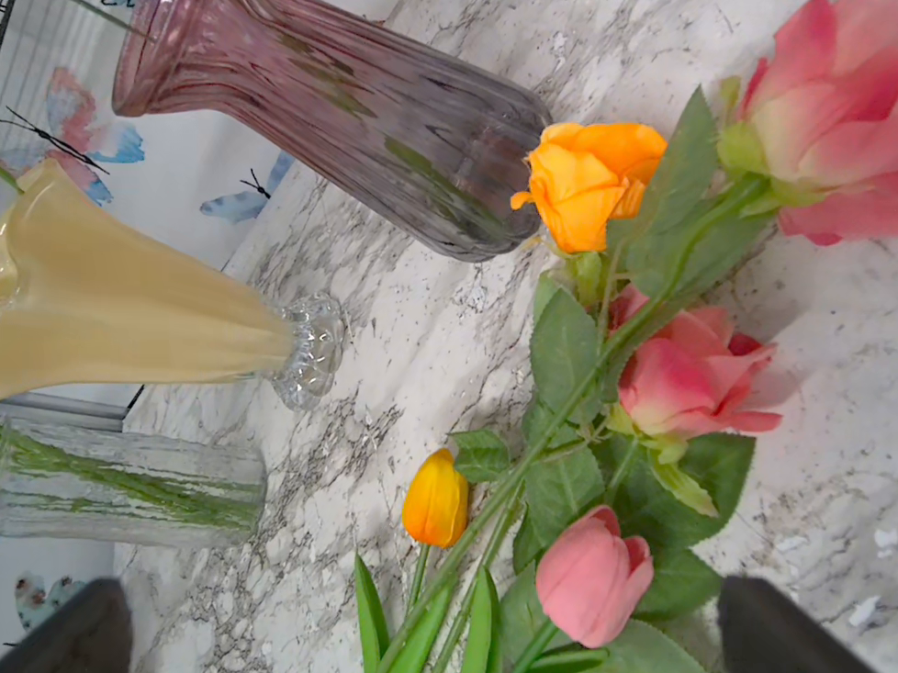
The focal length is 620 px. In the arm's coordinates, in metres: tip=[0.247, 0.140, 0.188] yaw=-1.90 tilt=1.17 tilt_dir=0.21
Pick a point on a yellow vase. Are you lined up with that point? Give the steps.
Yellow vase: at (113, 306)
Where the gripper would land if lowered straight down: (850, 608)
Error right in the image: about -0.291 m
Error up in the image: about 0.144 m
Image right, in the arm's axes = (cos(yaw), sin(yaw)) = (cos(-1.90), sin(-1.90)) = (-0.323, -0.946)
Image up, in the arm's axes = (-sin(yaw), cos(yaw)) = (0.946, -0.323)
Move = error right * image right + error up * image up = -0.291 * (-0.323, -0.946) + 0.144 * (0.946, -0.323) = (0.230, 0.229) m
Target = tip + move = (0.247, 0.140) + (0.230, 0.229) = (0.477, 0.369) m
Length of the move = sqrt(0.230^2 + 0.229^2) = 0.325 m
Lined up (within 0.02 m)? 0.325 >= 0.02, so no
